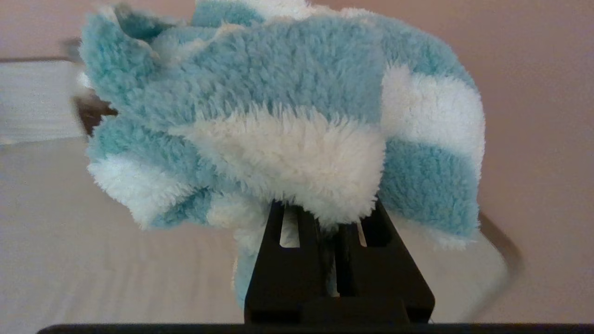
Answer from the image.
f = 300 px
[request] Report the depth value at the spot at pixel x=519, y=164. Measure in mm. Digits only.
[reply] 243
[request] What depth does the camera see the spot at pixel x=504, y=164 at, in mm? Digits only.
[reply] 255
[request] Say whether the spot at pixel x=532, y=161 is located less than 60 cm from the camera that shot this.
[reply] yes
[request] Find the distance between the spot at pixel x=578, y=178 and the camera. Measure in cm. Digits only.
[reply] 20.8
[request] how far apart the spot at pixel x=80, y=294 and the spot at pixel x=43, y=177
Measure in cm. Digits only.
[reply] 25.0
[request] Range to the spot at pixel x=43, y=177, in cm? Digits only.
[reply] 48.7
